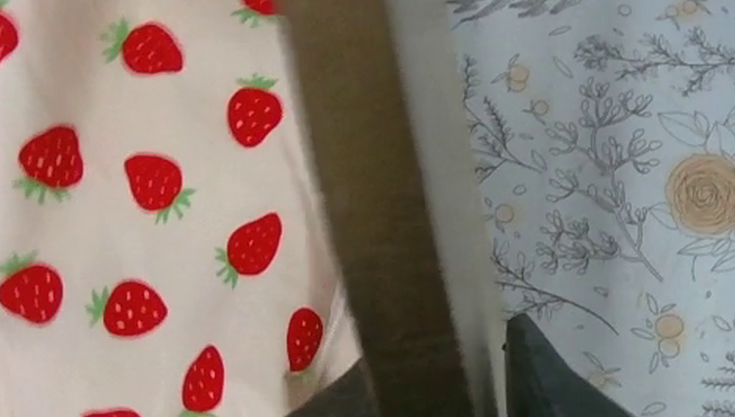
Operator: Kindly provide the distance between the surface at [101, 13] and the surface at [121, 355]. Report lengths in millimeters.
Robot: 90 millimetres
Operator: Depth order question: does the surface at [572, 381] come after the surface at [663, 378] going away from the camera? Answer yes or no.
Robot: no
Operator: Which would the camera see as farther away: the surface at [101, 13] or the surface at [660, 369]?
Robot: the surface at [660, 369]
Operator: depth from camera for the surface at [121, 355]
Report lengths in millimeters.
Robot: 188 millimetres
